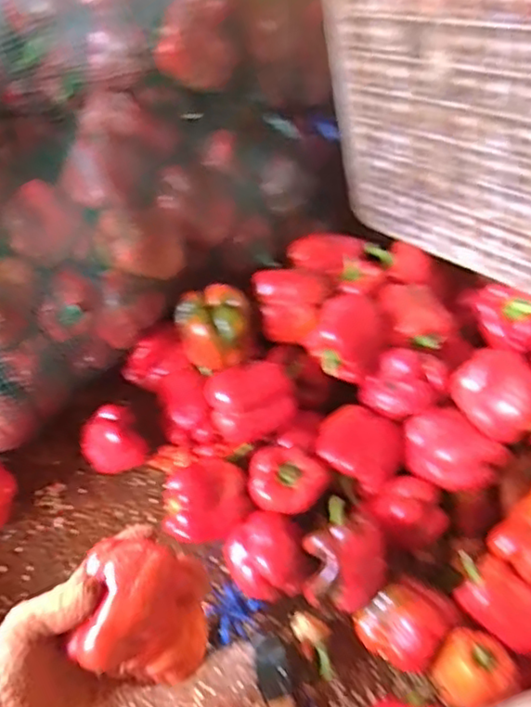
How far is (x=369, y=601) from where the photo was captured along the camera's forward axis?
716mm

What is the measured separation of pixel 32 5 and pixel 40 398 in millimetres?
493

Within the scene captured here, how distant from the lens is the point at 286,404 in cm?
80.4

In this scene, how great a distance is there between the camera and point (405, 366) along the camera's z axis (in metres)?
0.809

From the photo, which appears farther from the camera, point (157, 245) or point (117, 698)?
point (157, 245)

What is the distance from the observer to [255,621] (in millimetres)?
737

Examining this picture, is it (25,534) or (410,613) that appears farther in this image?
(25,534)

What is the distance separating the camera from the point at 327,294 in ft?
2.788

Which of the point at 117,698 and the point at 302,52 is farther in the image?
the point at 302,52

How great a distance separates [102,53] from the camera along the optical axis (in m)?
0.826

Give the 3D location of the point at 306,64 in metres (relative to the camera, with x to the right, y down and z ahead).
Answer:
(0.053, -0.393, 0.937)

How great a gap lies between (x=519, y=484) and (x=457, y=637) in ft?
0.742

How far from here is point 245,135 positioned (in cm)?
99.7

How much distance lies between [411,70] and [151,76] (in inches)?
12.62

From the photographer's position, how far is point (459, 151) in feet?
2.635

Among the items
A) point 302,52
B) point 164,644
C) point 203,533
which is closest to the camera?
point 164,644

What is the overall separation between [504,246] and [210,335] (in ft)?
1.239

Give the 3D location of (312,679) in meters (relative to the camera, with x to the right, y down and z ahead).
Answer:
(0.054, 0.372, 0.699)

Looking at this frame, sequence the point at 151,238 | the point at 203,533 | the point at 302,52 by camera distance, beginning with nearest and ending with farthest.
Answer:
the point at 203,533 → the point at 151,238 → the point at 302,52

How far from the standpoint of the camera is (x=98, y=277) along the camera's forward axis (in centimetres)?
78.9

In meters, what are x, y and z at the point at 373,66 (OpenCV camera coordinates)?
(0.129, -0.348, 0.844)

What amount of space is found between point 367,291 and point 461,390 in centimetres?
19.1

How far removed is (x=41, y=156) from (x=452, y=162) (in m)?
0.518
